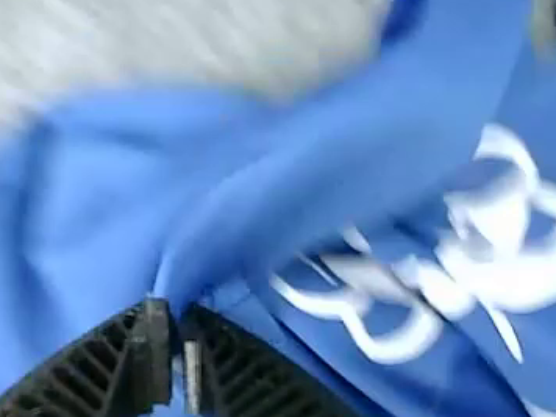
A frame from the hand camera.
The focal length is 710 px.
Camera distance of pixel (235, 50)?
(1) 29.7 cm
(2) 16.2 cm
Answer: (2)
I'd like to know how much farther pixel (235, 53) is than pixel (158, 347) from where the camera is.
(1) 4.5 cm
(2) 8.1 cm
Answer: (1)
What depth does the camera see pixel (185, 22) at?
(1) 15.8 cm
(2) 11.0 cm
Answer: (1)
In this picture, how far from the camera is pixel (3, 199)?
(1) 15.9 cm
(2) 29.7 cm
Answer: (1)
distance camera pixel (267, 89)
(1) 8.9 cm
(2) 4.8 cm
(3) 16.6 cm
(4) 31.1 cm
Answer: (3)
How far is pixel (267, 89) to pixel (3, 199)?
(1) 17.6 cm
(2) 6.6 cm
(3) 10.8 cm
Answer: (2)
